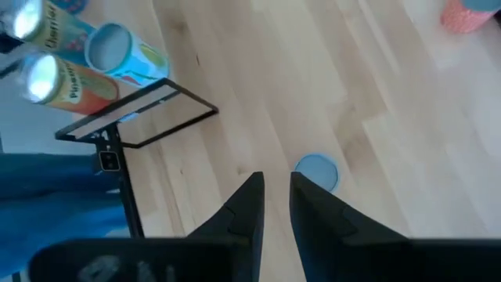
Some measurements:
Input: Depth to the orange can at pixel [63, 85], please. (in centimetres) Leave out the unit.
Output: 30.9
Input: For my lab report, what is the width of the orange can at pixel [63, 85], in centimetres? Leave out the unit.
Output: 6.0
